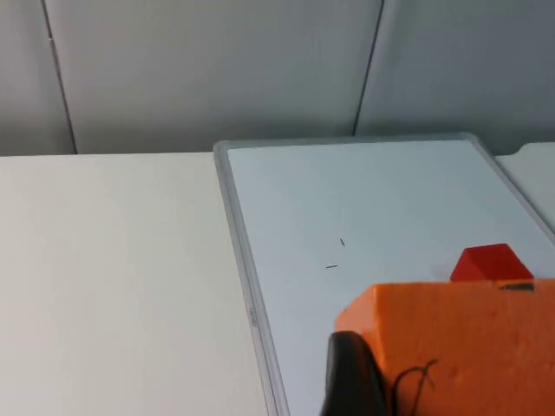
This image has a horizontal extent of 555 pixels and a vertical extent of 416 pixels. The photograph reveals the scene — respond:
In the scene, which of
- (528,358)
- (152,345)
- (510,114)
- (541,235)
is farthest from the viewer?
(510,114)

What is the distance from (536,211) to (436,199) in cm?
13.1

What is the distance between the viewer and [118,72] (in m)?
0.687

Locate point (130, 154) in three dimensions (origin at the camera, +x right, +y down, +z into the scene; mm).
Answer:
(-199, -84, 708)

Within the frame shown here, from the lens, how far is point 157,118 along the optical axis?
0.742 meters

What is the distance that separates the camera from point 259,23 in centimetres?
66.7

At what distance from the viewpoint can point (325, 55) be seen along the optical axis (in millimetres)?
711

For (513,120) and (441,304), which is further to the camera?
(513,120)

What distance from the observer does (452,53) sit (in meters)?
0.731

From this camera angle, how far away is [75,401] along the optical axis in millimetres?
448

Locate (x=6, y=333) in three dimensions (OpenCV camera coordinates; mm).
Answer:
(-250, 106, 491)

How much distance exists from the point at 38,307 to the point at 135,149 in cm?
31.8

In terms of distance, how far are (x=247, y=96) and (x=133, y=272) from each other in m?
0.308

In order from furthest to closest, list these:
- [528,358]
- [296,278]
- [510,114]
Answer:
[510,114]
[296,278]
[528,358]

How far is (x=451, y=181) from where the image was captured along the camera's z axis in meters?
0.717

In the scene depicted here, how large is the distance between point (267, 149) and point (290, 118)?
7.1cm

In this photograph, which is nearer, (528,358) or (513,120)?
(528,358)

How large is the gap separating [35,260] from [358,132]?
0.478m

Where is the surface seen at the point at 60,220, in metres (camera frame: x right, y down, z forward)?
(-0.249, 0.003, 0.605)

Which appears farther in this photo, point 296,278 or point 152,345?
point 296,278

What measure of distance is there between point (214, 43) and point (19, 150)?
0.313 metres

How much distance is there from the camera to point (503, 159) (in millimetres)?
783

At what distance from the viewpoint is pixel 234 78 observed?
71.5 cm
